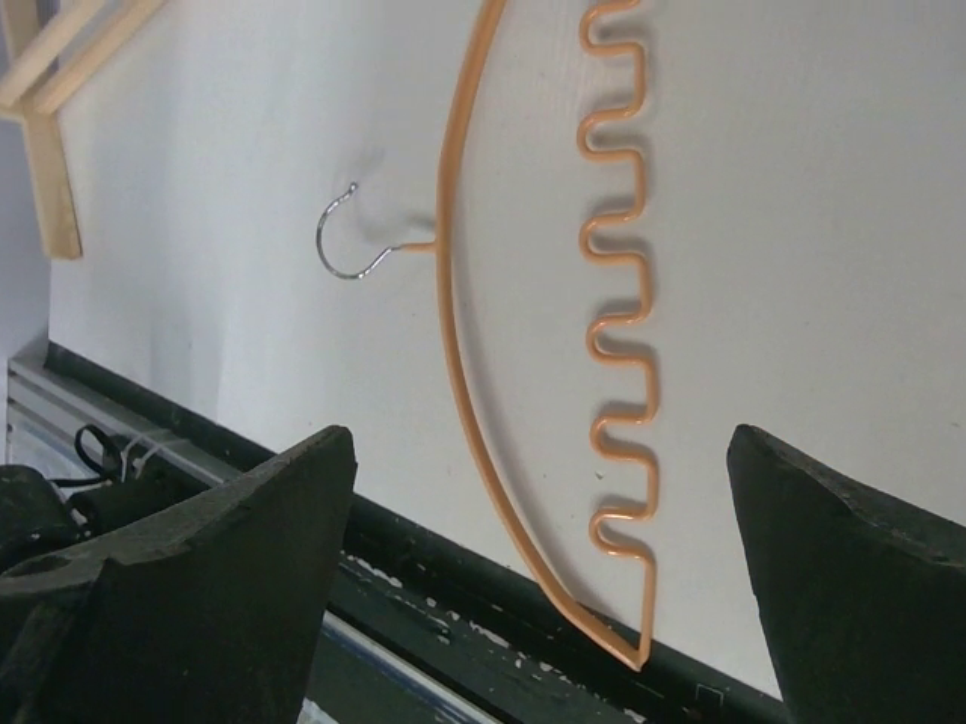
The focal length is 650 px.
In this wrist-cam shot, is the metal hook on the left or the right side of the fingers? Format: JSON
Answer: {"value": "left"}
how far forward must the claw go to be level with the metal hook
In mm, please. Format: JSON
Answer: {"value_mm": 233}
